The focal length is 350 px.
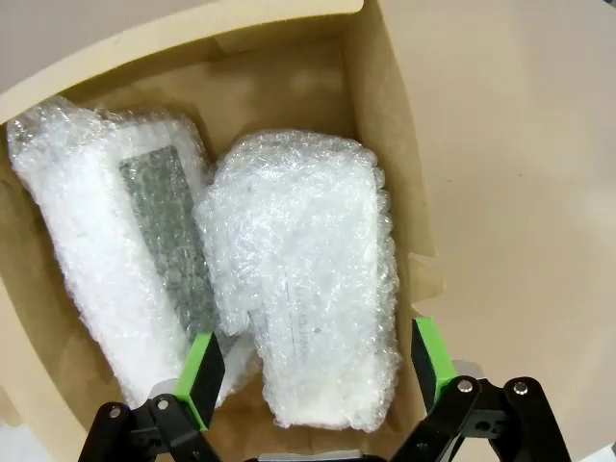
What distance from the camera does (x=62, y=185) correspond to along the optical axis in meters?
0.114

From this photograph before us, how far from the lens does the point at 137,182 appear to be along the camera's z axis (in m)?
0.126

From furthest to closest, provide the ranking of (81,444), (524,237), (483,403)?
1. (524,237)
2. (81,444)
3. (483,403)

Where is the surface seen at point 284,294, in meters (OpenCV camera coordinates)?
(-0.010, 0.022, 0.132)

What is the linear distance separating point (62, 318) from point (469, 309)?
0.880ft

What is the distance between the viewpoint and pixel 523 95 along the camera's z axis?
18.9cm

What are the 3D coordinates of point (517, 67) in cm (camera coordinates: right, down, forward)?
(13.6, -11.1, 18.3)

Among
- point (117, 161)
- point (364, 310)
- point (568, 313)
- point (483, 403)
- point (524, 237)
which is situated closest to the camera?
point (483, 403)

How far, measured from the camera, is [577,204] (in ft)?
0.708

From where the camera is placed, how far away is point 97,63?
94mm

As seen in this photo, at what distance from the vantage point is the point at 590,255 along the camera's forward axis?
0.231 meters

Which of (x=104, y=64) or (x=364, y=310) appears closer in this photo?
(x=104, y=64)

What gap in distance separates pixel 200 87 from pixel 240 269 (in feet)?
0.374

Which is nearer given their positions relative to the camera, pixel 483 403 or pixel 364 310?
pixel 483 403

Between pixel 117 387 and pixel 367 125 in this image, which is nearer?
pixel 367 125

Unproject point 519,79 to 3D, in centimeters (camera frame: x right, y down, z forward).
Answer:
(13.8, -10.4, 18.6)

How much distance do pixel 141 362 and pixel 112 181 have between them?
8.4cm

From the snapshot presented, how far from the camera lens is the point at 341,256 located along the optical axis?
0.131 meters

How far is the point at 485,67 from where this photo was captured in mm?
183

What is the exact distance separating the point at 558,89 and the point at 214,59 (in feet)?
0.750

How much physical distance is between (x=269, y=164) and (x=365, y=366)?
0.315ft

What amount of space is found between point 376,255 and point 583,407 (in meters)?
0.410

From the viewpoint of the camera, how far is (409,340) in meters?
0.155
